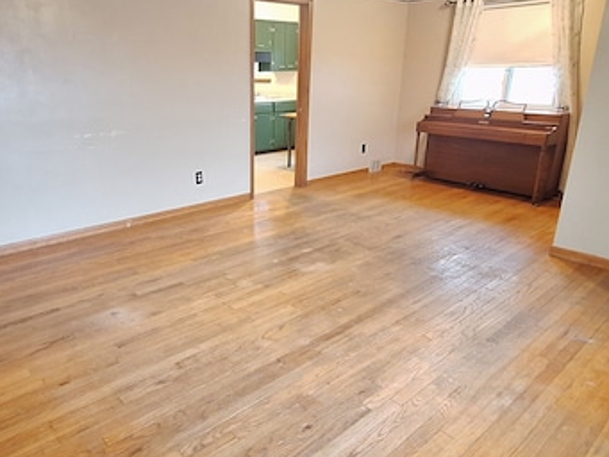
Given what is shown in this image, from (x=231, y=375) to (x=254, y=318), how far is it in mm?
500

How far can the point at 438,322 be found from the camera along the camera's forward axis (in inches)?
102

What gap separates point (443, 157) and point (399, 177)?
57cm

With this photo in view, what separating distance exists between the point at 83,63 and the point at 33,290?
172 cm

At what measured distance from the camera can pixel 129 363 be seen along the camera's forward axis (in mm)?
2070

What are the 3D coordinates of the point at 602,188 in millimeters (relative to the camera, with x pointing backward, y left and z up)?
(-3334, -1966, 289)

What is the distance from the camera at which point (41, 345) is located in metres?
2.14

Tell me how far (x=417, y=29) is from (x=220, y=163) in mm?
3294

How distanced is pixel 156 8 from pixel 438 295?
3030 millimetres

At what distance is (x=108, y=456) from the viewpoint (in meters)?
1.59

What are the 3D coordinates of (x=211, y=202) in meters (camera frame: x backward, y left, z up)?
(-4.34, 0.95, 0.27)

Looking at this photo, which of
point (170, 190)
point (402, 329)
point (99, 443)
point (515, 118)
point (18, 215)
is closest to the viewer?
point (99, 443)

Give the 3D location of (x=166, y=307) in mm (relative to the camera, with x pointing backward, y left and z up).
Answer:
(-2564, 825, -457)

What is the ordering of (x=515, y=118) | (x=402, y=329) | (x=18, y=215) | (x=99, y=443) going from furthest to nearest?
(x=515, y=118)
(x=18, y=215)
(x=402, y=329)
(x=99, y=443)

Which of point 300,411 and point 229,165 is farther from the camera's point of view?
point 229,165

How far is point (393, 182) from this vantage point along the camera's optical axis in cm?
560

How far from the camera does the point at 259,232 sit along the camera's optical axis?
150 inches

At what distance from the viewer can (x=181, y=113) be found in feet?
12.6

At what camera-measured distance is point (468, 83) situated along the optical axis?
18.4ft

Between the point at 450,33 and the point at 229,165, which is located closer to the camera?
the point at 229,165

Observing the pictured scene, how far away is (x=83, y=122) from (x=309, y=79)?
255cm

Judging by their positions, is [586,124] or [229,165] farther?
[229,165]

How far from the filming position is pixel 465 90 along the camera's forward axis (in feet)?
18.5
